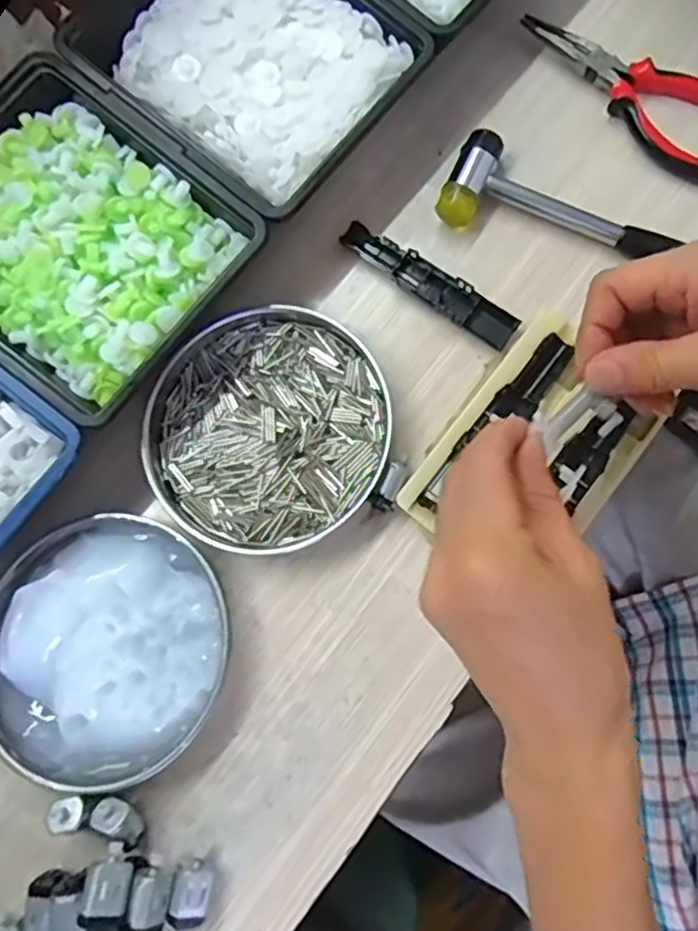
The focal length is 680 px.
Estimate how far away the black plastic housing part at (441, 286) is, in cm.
40.6
